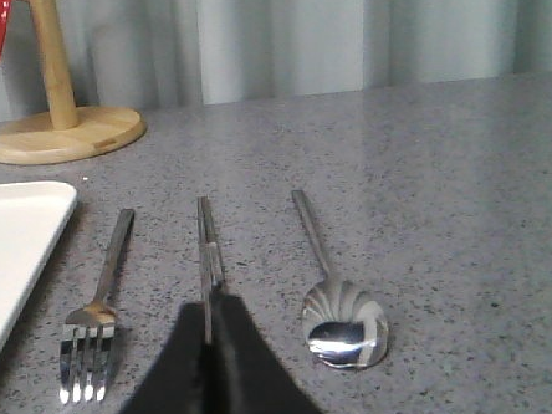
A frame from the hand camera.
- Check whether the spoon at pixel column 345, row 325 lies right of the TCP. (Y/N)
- Y.
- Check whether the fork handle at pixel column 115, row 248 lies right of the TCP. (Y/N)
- N.
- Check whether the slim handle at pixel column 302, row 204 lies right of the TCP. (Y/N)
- Y.
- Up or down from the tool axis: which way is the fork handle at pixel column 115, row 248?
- Down.
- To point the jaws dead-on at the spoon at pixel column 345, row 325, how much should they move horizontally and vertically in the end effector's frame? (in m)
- Right: 0.058 metres / down: 0.083 metres.
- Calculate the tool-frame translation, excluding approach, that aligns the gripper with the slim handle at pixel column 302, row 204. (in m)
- Right: 0.061 metres / down: 0.085 metres.
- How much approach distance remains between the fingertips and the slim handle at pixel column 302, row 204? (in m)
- 0.269 metres.
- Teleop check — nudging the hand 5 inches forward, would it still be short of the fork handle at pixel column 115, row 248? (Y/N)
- Y.
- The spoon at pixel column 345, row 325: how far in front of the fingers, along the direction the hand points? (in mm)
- 129 millimetres.
